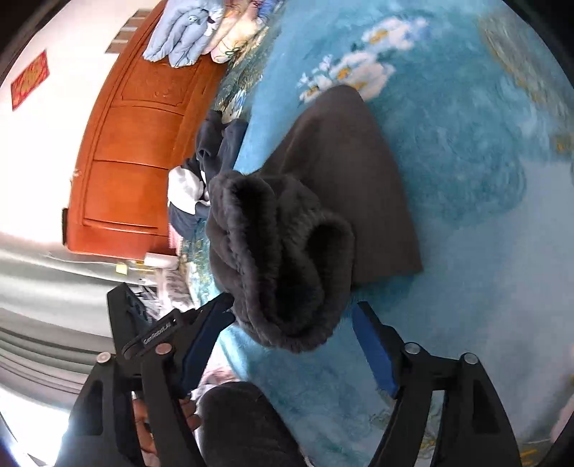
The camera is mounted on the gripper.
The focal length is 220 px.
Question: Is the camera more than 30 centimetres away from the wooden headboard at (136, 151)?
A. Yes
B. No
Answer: A.

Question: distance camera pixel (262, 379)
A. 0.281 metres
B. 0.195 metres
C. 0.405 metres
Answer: A.

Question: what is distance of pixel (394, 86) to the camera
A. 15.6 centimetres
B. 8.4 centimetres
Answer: A.

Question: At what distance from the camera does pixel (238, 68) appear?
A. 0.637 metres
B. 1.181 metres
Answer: A.

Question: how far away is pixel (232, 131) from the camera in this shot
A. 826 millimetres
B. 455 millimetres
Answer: B.

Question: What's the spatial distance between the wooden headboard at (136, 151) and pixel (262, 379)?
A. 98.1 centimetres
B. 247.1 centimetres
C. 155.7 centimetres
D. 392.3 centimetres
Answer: A.

